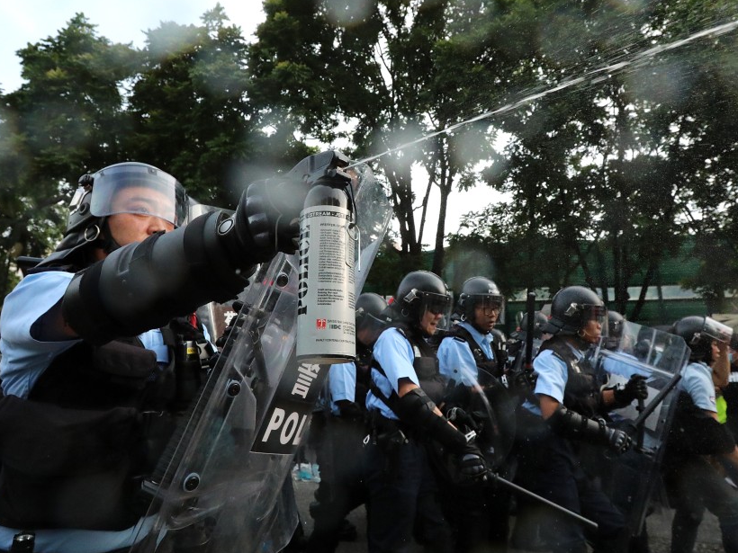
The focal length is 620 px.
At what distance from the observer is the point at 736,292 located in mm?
4739

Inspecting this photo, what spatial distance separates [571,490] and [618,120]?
314cm

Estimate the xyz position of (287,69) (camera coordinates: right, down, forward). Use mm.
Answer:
(-1253, -3181, 9502)

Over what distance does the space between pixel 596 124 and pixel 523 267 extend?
4.17ft

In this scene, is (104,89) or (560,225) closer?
(560,225)

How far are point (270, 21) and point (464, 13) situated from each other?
426cm

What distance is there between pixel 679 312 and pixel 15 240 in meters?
16.1

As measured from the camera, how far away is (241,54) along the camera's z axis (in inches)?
453

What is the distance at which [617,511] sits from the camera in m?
3.26

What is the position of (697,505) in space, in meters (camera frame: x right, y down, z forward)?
(1.95, 1.36, 3.64)

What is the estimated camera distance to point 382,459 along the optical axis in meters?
3.28

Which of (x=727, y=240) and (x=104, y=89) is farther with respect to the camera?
(x=104, y=89)

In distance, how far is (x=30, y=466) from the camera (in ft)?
3.62

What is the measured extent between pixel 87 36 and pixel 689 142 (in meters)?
13.0

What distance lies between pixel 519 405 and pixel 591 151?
2233 millimetres

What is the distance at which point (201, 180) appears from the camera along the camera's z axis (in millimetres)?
10620

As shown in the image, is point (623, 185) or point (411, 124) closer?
point (623, 185)

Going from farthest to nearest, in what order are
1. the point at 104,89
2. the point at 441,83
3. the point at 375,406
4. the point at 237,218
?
the point at 104,89 → the point at 441,83 → the point at 375,406 → the point at 237,218

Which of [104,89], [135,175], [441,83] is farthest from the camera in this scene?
[104,89]

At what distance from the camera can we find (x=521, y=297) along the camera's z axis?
16.2 feet

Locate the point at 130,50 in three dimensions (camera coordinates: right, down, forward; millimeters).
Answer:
(-4984, -4726, 12908)

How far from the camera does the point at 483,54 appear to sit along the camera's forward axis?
5752 mm

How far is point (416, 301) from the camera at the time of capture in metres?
3.71
